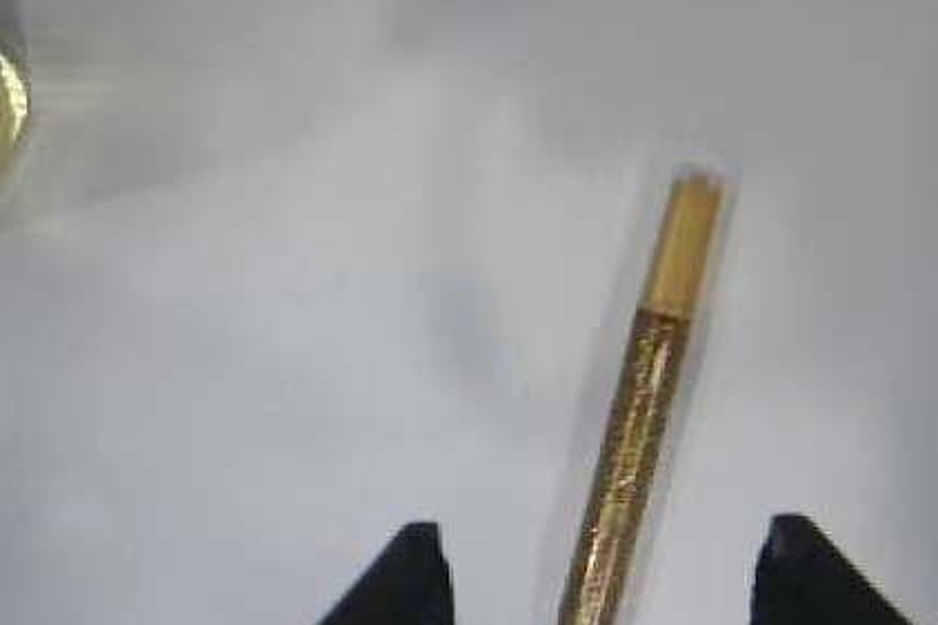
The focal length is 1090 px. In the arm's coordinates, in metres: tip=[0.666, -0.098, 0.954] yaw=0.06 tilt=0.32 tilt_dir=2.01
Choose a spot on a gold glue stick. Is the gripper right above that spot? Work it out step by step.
Gold glue stick: pixel (639, 432)
Where the gripper would land: (654, 350)
Gap right in the picture ≈ -0.003 m
Gap up in the picture ≈ -0.020 m
Picture right, in the arm's axes = (cos(yaw), sin(yaw)) = (cos(0.06), sin(0.06)) = (0.998, 0.060)
Picture up, in the arm's axes = (-sin(yaw), cos(yaw)) = (-0.060, 0.998)
Move = gap right * picture right + gap up * picture up = -0.003 * (0.998, 0.060) + (-0.020) * (-0.060, 0.998) = (-0.002, -0.020) m
New position = tip + move = (0.666, -0.098) + (-0.002, -0.020) = (0.664, -0.118) m
Distance to move = sqrt((-0.002)^2 + (-0.020)^2) = 0.02010 m
Lined up (within 0.02 m)? 0.02010 >= 0.02, so no
